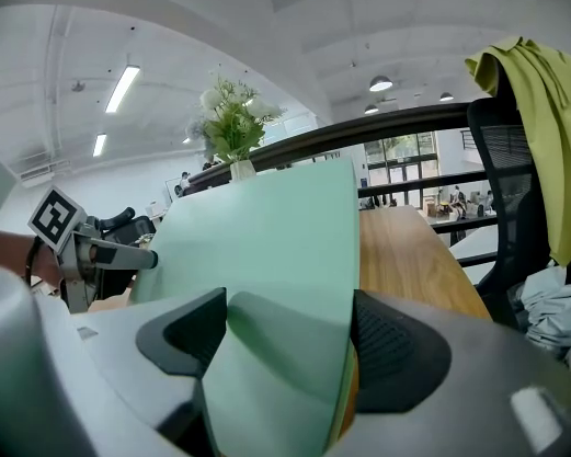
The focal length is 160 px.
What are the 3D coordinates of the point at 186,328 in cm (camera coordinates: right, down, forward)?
(-4.8, 5.0, 7.0)

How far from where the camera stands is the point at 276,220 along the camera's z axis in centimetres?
12.4

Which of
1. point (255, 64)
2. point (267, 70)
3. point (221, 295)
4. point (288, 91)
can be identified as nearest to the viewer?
point (221, 295)

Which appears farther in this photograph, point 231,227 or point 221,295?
point 231,227

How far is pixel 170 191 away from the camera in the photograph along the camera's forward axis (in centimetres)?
545.3

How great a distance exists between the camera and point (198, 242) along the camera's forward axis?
0.486 ft

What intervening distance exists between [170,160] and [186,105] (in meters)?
2.52

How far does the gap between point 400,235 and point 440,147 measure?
8.12 metres

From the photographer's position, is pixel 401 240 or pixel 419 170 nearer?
pixel 401 240

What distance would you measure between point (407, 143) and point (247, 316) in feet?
26.17

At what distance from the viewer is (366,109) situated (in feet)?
15.64

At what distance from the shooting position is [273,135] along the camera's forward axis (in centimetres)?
476.7

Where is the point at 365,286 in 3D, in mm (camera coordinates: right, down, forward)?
(109, 82, 211)

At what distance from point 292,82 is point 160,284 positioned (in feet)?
9.78

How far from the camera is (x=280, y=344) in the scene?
0.311 ft

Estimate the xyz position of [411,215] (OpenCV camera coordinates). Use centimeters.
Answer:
(30.8, -2.6, 34.3)

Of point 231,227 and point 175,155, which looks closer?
point 231,227

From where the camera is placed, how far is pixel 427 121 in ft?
1.06

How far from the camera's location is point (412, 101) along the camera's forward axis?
3977 mm

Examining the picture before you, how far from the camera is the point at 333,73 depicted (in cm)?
344.4

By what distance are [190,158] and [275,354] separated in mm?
7738

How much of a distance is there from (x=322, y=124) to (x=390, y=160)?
349.6cm

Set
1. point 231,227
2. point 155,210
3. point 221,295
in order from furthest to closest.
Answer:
point 155,210 > point 231,227 > point 221,295
